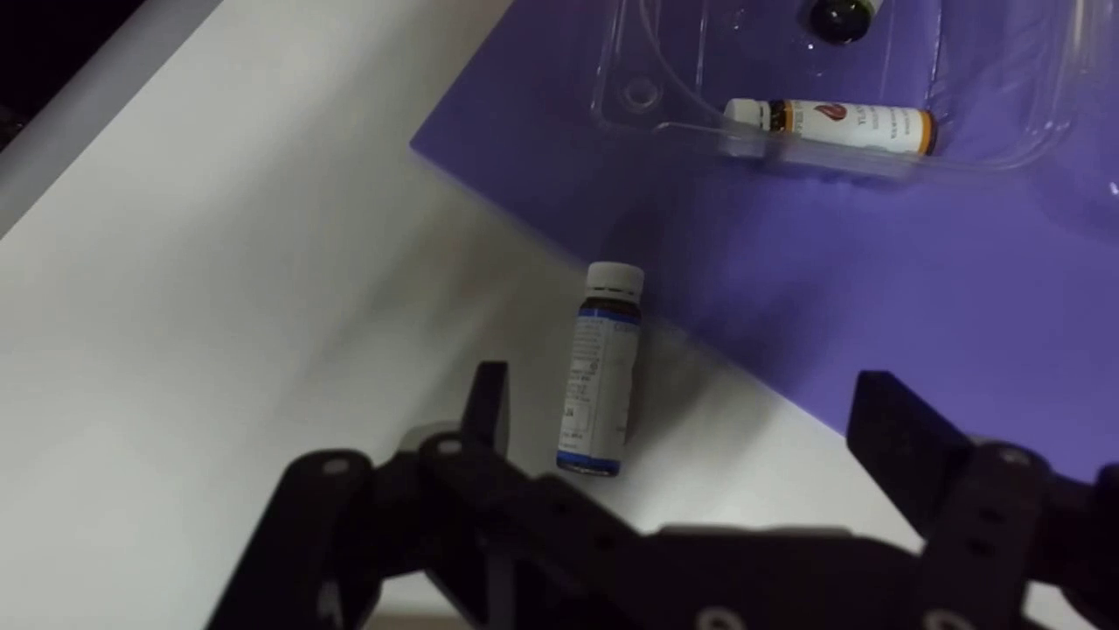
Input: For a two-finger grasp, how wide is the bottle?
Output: That'd be about 2.3 cm.
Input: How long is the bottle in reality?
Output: close to 7.8 cm
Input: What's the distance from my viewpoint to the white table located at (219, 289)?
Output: Approximately 25.3 cm.
